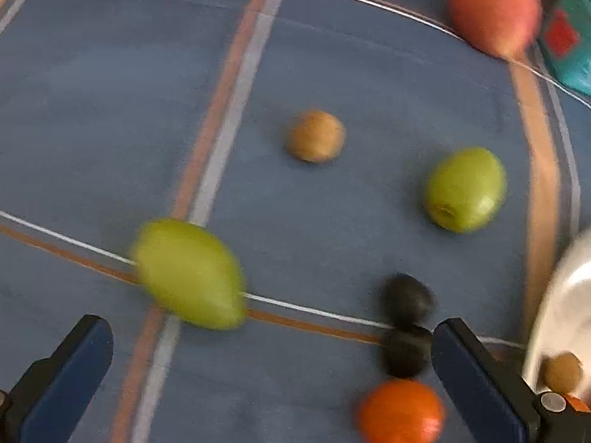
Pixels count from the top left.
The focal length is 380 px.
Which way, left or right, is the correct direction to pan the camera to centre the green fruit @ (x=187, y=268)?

left

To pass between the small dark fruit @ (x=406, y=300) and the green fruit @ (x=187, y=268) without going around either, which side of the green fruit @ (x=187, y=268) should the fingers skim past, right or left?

right

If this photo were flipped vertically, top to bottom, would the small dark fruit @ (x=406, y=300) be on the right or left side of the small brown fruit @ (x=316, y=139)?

right

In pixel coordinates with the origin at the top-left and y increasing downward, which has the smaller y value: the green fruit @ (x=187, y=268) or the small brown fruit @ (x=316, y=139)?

the small brown fruit

